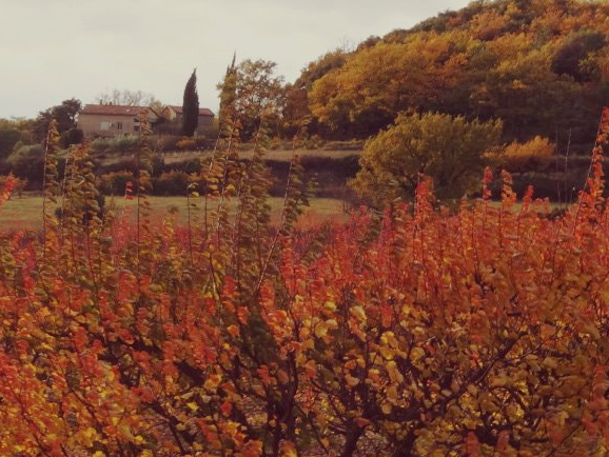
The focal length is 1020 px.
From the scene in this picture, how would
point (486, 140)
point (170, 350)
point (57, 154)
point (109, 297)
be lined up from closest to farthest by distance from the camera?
point (170, 350)
point (109, 297)
point (57, 154)
point (486, 140)

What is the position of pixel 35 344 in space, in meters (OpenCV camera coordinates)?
(-4.11, 1.80, 15.93)

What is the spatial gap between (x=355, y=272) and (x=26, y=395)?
21.5ft

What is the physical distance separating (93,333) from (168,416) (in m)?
2.07

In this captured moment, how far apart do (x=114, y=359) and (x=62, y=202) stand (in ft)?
14.0

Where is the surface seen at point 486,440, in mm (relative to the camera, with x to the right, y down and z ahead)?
(2486, 2903, 13725)

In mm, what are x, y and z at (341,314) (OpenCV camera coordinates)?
(577, 1310, 15476)

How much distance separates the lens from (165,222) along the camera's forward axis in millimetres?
18763

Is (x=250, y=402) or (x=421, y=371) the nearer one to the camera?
(x=421, y=371)

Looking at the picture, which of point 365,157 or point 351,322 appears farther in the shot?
point 365,157

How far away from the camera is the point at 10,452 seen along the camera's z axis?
1371 cm

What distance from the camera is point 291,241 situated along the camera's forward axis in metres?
15.5

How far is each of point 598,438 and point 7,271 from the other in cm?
1093

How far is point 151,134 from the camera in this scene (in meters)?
19.3

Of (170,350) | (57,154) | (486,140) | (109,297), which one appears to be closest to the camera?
(170,350)

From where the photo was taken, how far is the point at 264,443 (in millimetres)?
13790

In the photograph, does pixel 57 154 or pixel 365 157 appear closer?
pixel 57 154

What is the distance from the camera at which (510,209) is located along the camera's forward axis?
674 inches

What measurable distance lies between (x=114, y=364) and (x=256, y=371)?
2.57 metres

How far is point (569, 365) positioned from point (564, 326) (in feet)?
1.75

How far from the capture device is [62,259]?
634 inches

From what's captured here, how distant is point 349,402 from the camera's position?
13951 mm

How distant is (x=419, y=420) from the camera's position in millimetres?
12859
